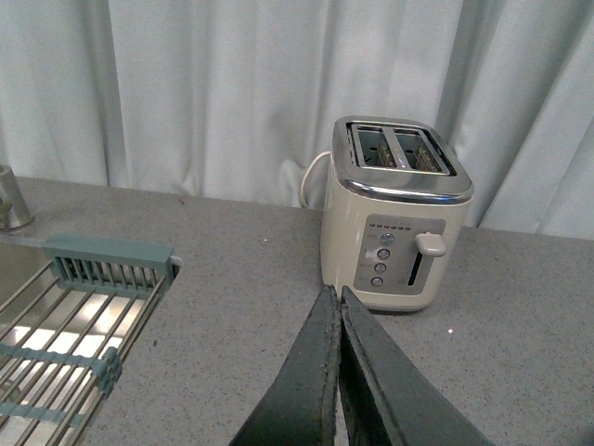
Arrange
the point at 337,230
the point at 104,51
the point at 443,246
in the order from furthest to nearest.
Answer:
the point at 104,51, the point at 337,230, the point at 443,246

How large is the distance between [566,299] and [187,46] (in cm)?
66.5

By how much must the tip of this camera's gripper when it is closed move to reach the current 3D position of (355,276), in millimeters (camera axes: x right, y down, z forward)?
(59, 37, 330)

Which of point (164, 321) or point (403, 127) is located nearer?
point (164, 321)

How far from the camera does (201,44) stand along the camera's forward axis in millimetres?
552

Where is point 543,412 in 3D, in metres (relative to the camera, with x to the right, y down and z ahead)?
(0.252, 0.187, 0.374)

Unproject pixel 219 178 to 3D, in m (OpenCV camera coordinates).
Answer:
(-0.138, -0.090, 0.666)

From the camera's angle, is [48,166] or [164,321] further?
[48,166]

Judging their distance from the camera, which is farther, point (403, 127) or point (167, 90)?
point (167, 90)

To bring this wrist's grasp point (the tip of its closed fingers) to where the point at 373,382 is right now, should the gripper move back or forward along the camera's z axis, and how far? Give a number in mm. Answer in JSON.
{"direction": "back", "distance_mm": 35}

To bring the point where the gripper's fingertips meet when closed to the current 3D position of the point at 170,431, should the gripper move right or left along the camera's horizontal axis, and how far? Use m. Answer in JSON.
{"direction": "left", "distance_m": 0.126}

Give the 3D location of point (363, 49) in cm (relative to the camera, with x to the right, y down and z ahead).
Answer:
(9.6, -25.9, 53.3)

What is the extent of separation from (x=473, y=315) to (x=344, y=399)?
45.7 centimetres

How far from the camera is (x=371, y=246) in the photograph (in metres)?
0.407

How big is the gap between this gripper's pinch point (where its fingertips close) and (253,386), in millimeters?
315

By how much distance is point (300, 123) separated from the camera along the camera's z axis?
61.0cm

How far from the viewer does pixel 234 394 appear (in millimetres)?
370

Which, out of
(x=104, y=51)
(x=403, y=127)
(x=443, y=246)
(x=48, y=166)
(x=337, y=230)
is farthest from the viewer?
(x=48, y=166)

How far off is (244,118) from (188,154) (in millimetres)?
130

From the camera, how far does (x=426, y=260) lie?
412 millimetres

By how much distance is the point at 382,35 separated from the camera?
1.705 ft

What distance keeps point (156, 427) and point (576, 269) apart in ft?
2.064

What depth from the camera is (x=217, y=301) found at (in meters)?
0.475

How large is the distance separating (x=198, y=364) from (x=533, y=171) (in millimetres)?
565

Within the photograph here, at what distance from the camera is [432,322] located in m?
0.465

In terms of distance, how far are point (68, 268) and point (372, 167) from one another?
43.8 centimetres

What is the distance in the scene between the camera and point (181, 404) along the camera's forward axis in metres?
0.358
